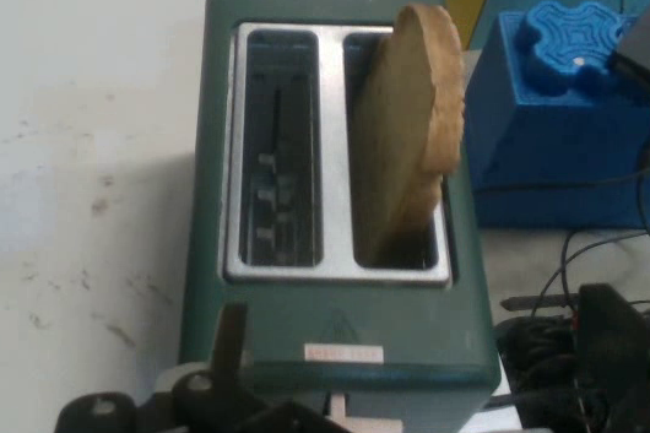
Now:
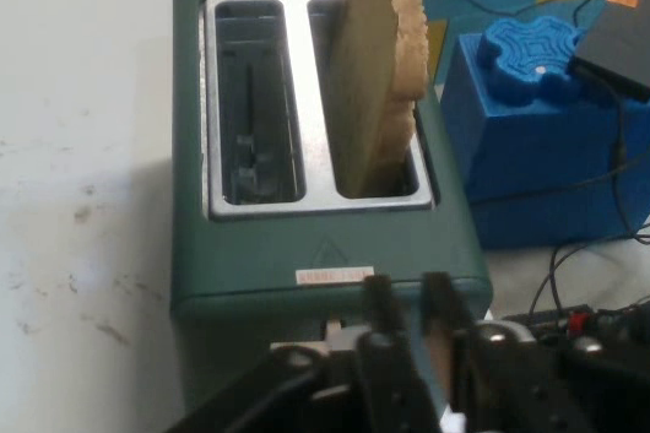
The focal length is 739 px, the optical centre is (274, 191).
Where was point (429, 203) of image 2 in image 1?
[447, 280]
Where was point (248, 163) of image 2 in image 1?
[268, 183]
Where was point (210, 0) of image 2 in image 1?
[243, 26]
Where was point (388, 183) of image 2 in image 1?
[406, 243]
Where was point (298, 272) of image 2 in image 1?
[307, 346]
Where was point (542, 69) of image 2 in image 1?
[581, 60]
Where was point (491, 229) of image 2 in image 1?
[507, 211]
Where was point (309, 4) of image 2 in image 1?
[346, 38]
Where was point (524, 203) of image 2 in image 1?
[544, 188]
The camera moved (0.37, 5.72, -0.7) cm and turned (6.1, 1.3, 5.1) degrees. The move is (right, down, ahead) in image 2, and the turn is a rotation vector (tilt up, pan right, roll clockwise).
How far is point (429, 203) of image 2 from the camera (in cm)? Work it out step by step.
Match in image 1: (447, 280)
Lens distortion: small
With the camera's turn undone = (447, 280) rotated by (-6.1, -1.3, -5.1) degrees = (443, 345)
Disparity in y = 345 - 203 = 142 px
Pixels from centre = 345 - 191 = 154 px
Depth = (focal length × move down - pixels from centre × move ahead) / disparity = (739 × 5.72 - 154 × (-0.7)) / 142 = (4227.08 - (-107.8)) / 142 = 4334.88 / 142 = 30.5 cm
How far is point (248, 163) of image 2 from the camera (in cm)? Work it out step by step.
Match in image 1: (268, 183)
Lens distortion: small
With the camera's turn undone = (268, 183) rotated by (-6.1, -1.3, -5.1) degrees = (254, 263)
Disparity in y = 263 - 163 = 100 px
Pixels from centre = 263 - 191 = 72 px
Depth = (focal length × move down - pixels from centre × move ahead) / disparity = (739 × 5.72 - 72 × (-0.7)) / 100 = (4227.08 - (-50.4)) / 100 = 4277.48 / 100 = 42.8 cm
